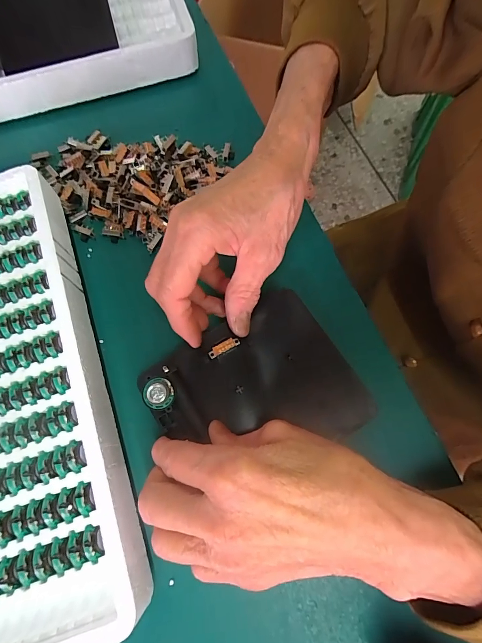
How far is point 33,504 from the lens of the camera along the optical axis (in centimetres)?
17.6

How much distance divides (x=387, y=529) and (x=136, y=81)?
0.42m

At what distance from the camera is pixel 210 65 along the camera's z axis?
0.35 m

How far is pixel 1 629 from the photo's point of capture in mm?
165

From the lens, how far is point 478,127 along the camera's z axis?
8.22 inches

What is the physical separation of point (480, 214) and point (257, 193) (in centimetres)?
13.7

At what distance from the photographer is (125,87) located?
33.5 centimetres

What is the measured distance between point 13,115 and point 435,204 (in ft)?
1.26

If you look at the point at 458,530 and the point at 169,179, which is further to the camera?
the point at 169,179

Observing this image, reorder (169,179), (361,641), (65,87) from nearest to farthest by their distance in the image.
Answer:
1. (361,641)
2. (169,179)
3. (65,87)

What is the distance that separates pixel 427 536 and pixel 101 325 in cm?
24.3

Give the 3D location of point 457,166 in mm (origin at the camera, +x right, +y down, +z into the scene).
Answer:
(134, -95, 219)

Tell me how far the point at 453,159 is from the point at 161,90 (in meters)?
0.29

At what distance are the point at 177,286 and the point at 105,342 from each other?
9.9cm

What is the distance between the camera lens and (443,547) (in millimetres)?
138

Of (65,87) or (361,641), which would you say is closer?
(361,641)

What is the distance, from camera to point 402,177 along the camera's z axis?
4.209 ft

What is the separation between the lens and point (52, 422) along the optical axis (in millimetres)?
190

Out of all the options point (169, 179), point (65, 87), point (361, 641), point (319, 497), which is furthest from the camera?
point (65, 87)

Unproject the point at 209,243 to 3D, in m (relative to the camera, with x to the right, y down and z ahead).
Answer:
(-0.018, -0.042, 0.182)

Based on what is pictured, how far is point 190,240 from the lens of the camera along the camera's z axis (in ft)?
0.59

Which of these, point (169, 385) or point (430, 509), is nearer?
point (430, 509)

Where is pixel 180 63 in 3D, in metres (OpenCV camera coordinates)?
(-0.061, -0.248, 0.334)
